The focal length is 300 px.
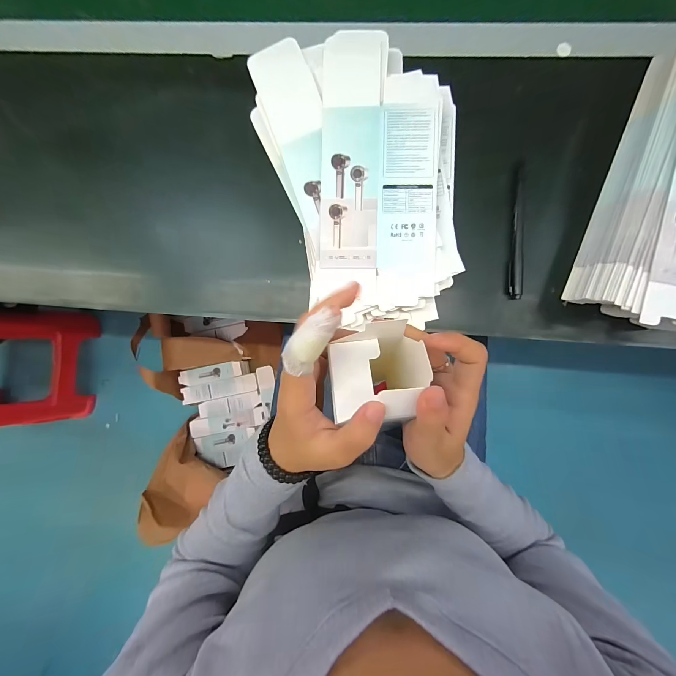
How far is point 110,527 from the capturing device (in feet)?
5.200

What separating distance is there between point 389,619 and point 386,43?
484mm

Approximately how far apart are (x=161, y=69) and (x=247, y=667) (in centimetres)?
53.2

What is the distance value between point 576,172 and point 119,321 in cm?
145.3

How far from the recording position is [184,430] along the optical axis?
105.4 cm

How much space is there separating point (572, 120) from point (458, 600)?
46.2 cm

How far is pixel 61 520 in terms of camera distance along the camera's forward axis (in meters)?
1.453

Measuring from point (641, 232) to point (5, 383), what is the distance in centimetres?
181.7

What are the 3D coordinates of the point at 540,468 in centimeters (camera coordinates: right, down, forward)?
(124.9, 80.5, 184.5)

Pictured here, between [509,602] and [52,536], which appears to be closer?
[509,602]

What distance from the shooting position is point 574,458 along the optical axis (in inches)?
66.29

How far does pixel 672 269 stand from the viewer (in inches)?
10.05

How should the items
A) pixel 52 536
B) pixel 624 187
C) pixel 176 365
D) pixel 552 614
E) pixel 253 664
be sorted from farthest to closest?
pixel 52 536
pixel 176 365
pixel 624 187
pixel 552 614
pixel 253 664

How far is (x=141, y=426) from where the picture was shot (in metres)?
1.706

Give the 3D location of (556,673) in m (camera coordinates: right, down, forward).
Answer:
(0.118, 0.181, 0.162)

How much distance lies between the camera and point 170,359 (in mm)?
1024

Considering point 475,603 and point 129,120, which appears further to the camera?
point 129,120

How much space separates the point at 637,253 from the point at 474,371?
21.3 cm

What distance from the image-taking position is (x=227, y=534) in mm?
270

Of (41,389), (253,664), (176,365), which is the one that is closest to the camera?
(253,664)

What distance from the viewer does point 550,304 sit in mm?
335

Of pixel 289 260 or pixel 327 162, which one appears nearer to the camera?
pixel 327 162

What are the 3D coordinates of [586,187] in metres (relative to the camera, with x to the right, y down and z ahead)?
(0.272, -0.164, 0.327)
